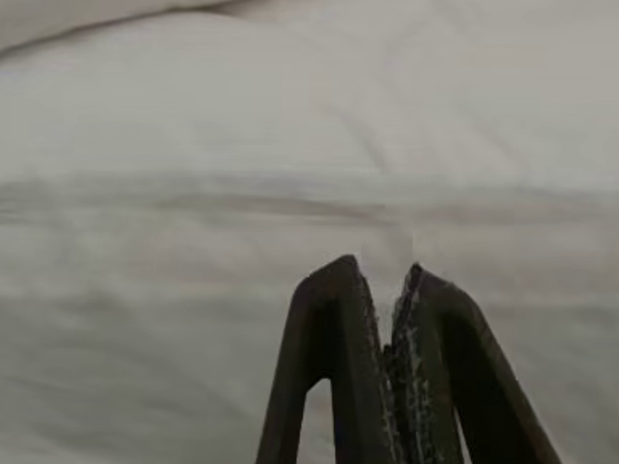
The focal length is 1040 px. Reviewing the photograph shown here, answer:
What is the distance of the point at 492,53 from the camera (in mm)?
575

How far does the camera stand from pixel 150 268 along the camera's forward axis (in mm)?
509

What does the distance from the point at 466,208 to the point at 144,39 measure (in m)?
0.198

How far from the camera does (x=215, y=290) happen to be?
1.673ft

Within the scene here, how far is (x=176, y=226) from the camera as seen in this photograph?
505mm

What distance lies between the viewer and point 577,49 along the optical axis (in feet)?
1.899

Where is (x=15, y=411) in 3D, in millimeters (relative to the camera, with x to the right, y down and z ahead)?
(-154, 94, 541)

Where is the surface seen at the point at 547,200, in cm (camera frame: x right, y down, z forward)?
(11.1, -1.4, 49.5)

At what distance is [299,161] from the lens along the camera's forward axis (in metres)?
0.504

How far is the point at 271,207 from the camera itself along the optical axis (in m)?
0.503

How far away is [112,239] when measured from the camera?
506 millimetres

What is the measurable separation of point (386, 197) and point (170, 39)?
157 mm

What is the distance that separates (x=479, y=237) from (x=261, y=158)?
109 millimetres

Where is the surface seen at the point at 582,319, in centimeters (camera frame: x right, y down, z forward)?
(13.2, 4.3, 50.6)

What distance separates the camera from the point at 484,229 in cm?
49.7
